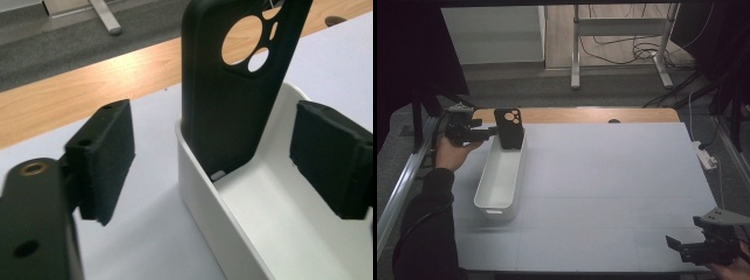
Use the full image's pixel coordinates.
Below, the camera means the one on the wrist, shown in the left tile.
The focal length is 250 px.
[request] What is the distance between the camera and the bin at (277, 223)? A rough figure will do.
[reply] around 22 cm
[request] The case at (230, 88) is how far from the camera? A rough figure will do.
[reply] around 15 cm
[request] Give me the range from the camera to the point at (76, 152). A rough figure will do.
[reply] around 8 cm
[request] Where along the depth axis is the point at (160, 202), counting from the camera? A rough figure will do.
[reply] around 22 cm
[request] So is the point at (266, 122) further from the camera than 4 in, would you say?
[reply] yes
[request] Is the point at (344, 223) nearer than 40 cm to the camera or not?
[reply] yes
